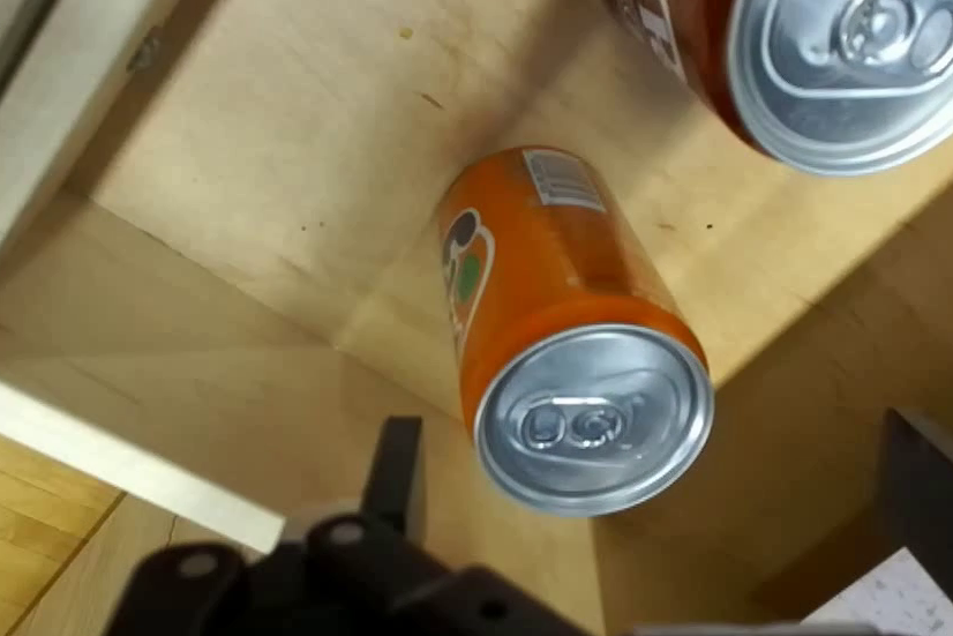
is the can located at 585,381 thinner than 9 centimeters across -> yes
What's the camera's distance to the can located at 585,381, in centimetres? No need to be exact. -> 18
